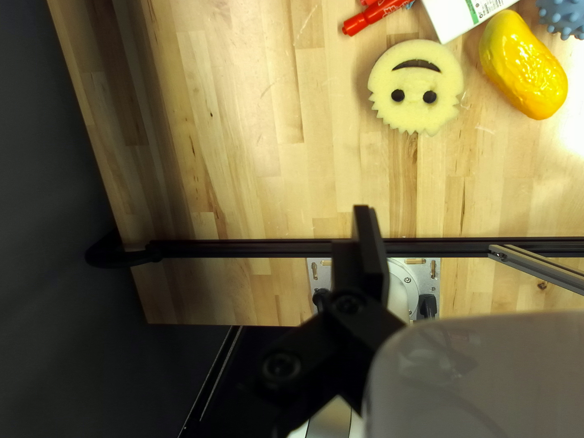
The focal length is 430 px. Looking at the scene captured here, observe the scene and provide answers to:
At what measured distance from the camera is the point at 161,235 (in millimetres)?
657

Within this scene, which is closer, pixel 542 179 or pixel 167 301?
pixel 542 179

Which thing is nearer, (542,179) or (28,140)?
(542,179)

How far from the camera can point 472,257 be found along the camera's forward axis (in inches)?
21.74

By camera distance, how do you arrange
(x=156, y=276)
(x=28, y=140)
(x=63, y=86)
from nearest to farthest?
(x=28, y=140) < (x=63, y=86) < (x=156, y=276)

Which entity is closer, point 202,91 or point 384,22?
point 384,22

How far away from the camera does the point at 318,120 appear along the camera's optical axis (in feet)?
1.759

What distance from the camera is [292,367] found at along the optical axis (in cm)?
9.2

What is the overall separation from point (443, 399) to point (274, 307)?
62.2cm

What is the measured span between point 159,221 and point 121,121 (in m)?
0.148

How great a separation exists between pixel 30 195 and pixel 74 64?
0.570 feet

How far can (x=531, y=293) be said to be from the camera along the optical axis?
57.8 centimetres

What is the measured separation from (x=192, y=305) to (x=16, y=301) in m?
0.242

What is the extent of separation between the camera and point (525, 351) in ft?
0.226

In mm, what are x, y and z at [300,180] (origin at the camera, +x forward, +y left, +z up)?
(575, -12, 51)

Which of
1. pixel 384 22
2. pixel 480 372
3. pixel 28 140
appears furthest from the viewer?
pixel 28 140

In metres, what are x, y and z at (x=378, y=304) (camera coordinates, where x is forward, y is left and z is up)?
(0.101, -0.021, -0.020)

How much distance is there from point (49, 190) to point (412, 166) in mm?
468

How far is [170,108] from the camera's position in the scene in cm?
56.8

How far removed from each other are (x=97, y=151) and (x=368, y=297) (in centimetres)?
59.7

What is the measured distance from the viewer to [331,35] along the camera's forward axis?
0.492m

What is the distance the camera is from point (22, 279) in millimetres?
543

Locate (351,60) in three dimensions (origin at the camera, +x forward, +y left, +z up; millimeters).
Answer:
(499, -69, 183)
